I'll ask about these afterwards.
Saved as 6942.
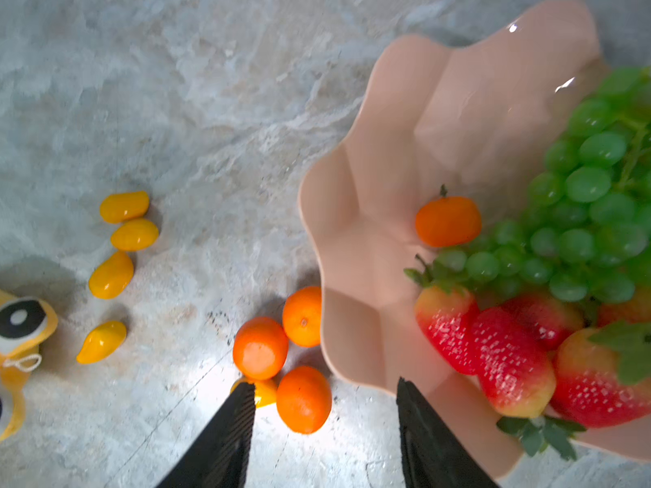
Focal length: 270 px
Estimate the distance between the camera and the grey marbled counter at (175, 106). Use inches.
Approximately 9.6 inches.
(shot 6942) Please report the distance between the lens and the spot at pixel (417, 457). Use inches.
About 2.9 inches.
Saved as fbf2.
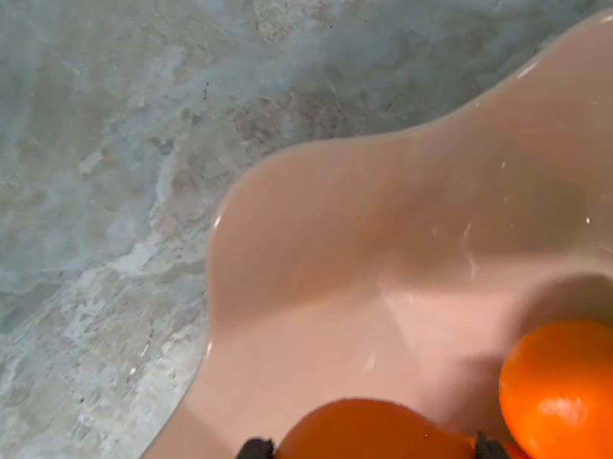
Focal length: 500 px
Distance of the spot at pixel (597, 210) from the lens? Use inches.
5.3 inches, roughly.
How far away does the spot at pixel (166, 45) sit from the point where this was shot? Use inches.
Close to 7.8 inches.
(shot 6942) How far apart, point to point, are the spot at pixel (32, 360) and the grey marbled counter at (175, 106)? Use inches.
My estimate is 9.0 inches.
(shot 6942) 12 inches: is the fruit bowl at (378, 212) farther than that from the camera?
No
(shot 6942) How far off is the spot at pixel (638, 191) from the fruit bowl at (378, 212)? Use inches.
It's about 5.6 inches.
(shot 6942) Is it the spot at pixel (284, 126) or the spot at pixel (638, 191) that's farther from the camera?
The spot at pixel (284, 126) is further away.
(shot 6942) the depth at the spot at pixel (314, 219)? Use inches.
It's about 6.7 inches away.
